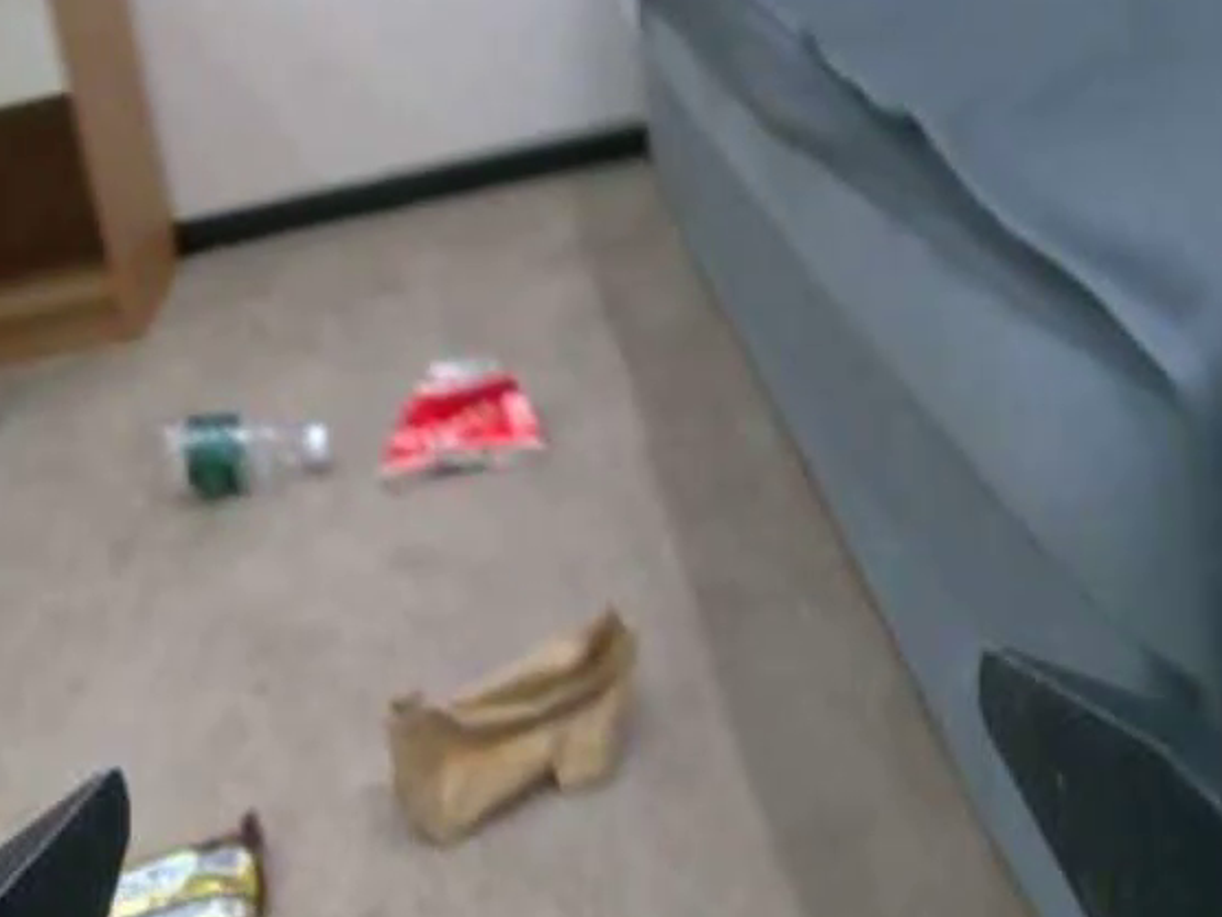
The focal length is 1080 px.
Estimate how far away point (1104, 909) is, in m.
0.112
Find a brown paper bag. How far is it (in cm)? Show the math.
Pixel: (536, 722)
Edge pixels: (395, 784), (628, 687)
Size in pixels = sqrt((628 - 395)**2 + (784 - 687)**2) = 252 px
True size ~ 16.5 cm
Depth = focal length * true size / size in pixels = 1080 * 16.5 / 252 = 70.7 cm
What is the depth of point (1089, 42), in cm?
59.5
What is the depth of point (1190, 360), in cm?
36.2
